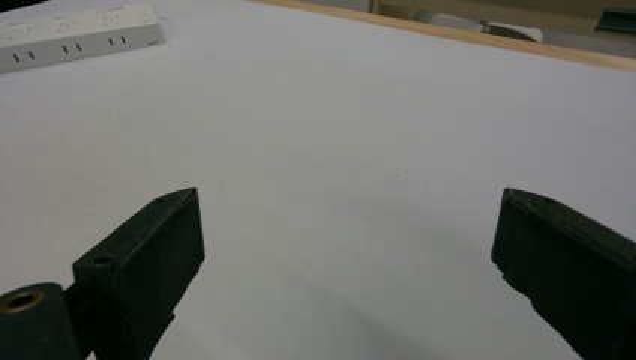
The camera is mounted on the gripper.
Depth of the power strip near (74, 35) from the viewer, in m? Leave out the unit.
0.338
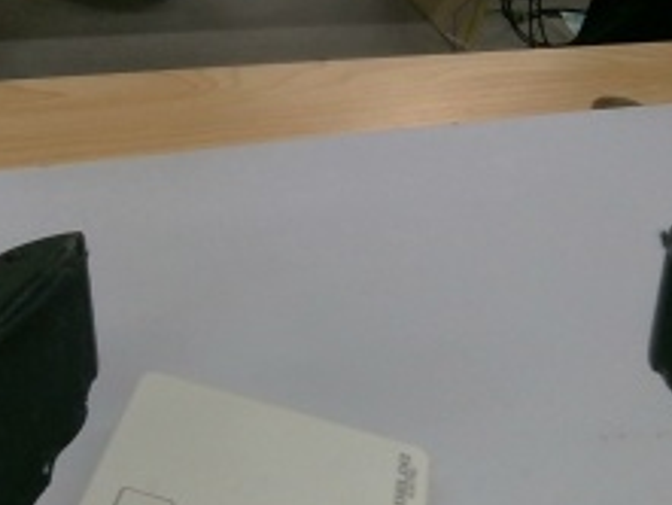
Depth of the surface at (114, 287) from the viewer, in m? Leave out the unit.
0.235
